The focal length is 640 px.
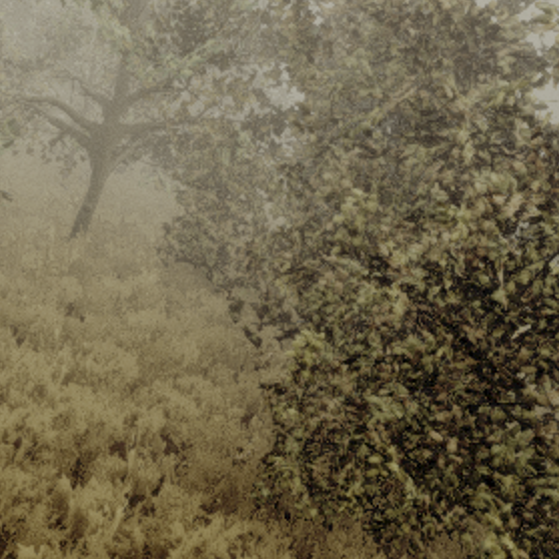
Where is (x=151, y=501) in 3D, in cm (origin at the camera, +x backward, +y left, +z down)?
(-588, 118, 194)

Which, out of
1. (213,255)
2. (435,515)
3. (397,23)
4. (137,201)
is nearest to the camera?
(435,515)

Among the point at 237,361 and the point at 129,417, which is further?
the point at 237,361

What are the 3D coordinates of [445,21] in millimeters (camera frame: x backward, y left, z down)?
(-6179, -1501, -2437)

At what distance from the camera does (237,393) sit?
8.02 metres

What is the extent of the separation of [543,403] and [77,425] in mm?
3762

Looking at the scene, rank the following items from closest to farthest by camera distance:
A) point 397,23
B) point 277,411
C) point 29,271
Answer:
1. point 277,411
2. point 397,23
3. point 29,271

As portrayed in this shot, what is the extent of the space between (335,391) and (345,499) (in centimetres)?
113

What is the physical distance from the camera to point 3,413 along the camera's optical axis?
17.9 ft

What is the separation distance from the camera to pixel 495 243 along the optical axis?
165 inches

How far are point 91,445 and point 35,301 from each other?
3085 millimetres

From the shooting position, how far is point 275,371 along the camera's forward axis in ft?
28.0

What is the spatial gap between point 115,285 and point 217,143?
283 centimetres

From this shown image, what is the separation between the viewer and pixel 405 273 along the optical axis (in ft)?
15.5

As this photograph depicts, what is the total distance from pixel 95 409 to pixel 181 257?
18.8 feet

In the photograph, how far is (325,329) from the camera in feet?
21.0

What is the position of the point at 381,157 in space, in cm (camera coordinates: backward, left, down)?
(-748, -108, -141)

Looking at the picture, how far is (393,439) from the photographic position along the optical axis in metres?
5.87

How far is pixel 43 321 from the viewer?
7.77 metres

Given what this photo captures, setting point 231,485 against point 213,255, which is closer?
point 231,485

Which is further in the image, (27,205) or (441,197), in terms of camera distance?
(27,205)

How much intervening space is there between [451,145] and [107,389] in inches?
168

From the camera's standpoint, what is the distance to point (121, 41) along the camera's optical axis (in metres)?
7.79
